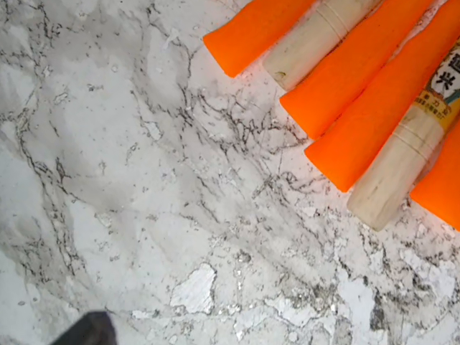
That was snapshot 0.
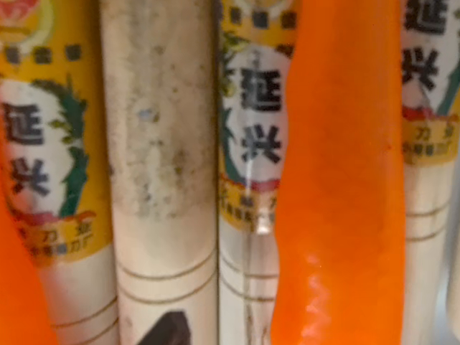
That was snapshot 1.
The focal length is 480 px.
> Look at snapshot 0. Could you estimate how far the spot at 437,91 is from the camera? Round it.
24 centimetres
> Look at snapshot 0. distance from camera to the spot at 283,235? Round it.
29 centimetres
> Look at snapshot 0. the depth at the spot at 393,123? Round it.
25 centimetres
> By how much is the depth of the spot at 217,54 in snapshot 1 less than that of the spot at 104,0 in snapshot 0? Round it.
25 centimetres
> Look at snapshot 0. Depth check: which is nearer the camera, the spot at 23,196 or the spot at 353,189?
the spot at 353,189
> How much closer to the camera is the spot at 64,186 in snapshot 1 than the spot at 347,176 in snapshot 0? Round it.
15 centimetres
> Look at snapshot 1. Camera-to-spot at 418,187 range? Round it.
10 centimetres
